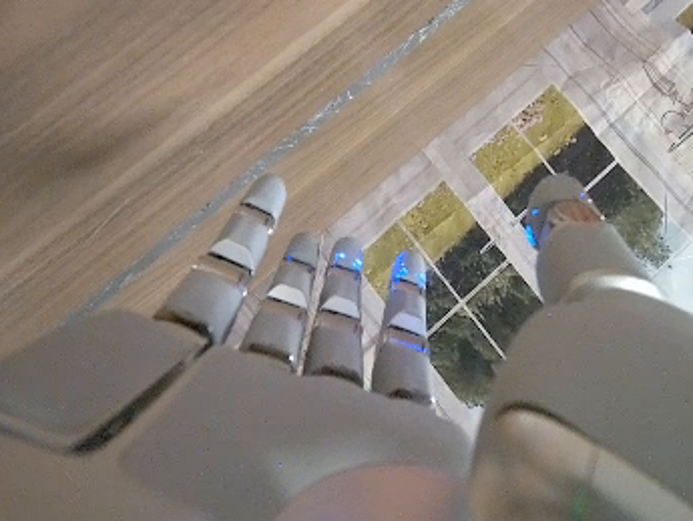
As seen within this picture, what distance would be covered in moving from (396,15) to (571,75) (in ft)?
1.327

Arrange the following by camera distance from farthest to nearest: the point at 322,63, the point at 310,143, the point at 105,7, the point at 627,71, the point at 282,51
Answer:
the point at 627,71
the point at 310,143
the point at 322,63
the point at 282,51
the point at 105,7

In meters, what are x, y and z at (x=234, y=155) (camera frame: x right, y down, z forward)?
(-0.067, -0.059, 0.282)

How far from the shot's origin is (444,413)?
1.734 feet

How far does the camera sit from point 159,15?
17.1cm

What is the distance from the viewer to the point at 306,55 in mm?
247

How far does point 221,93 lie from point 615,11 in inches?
23.66

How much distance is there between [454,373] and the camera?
0.533 meters

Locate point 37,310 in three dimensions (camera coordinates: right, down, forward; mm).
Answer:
(-178, 27, 278)

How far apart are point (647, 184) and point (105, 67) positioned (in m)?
0.597

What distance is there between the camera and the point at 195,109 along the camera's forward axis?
0.741 ft

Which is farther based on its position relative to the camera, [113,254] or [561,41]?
[561,41]

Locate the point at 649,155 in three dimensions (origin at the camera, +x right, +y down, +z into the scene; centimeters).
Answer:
(39.1, -12.4, 54.3)

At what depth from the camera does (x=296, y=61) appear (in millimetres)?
245

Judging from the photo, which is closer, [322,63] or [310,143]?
[322,63]

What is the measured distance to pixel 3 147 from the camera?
17.5cm

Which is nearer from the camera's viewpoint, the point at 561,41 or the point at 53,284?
the point at 53,284

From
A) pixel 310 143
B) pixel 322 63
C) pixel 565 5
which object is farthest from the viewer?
pixel 565 5

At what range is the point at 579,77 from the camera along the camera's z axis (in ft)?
1.856

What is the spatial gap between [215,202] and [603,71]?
1.746 ft

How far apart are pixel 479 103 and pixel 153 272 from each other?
1.428 feet

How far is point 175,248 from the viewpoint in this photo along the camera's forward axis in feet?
1.083

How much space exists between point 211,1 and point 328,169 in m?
0.228
